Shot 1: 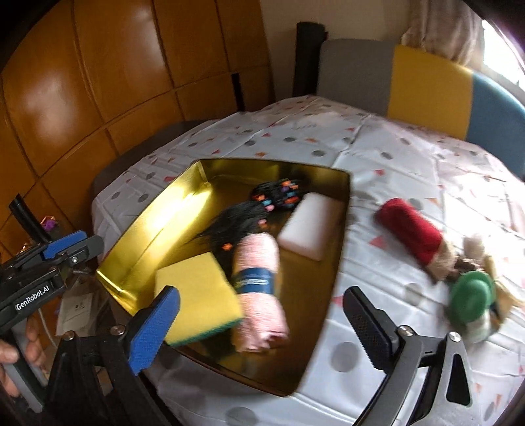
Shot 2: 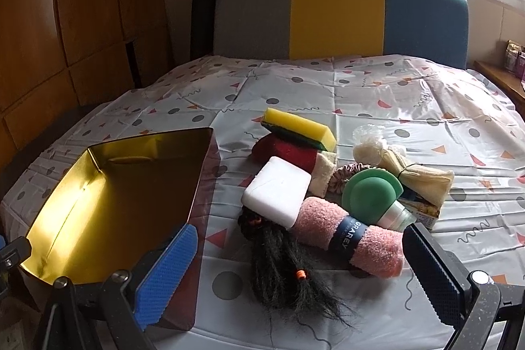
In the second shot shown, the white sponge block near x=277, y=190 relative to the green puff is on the left.
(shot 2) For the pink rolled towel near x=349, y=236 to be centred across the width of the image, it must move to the left.
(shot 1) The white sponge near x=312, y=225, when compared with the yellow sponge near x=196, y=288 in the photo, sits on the right.
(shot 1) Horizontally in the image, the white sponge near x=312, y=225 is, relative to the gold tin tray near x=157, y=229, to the right.
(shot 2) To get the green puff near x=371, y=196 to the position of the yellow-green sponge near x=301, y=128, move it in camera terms 77 mm left, 81 mm up and 75 mm forward.
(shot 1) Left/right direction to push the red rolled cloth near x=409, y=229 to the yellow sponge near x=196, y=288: left.
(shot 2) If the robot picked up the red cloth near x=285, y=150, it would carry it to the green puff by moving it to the right in the frame.
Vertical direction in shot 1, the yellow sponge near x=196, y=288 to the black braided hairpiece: up.
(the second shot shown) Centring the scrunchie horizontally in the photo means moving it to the left.
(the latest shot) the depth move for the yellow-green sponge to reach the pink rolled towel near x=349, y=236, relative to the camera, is closer
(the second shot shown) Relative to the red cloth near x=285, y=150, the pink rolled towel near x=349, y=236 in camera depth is closer.
